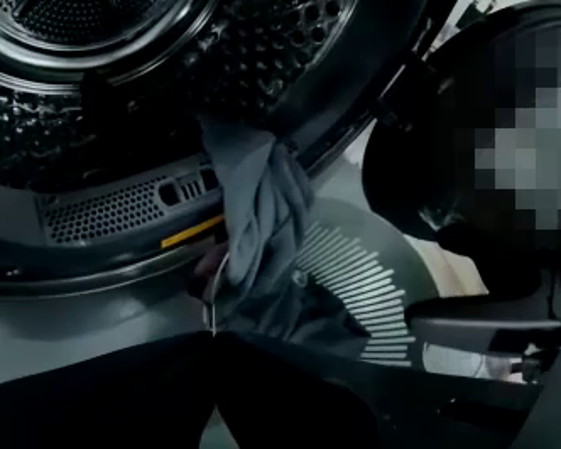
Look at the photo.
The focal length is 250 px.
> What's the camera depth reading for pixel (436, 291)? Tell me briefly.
Estimated at 39.3 centimeters.
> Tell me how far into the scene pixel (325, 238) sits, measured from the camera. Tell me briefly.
That's 47.3 centimeters.
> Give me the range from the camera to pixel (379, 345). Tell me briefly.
45.8 centimeters from the camera.
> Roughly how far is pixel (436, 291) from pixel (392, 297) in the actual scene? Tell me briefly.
roughly 8.1 centimeters
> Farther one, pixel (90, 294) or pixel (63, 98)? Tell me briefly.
Pixel (63, 98) is farther.
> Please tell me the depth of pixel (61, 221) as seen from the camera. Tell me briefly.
Somewhere near 17.4 centimeters.
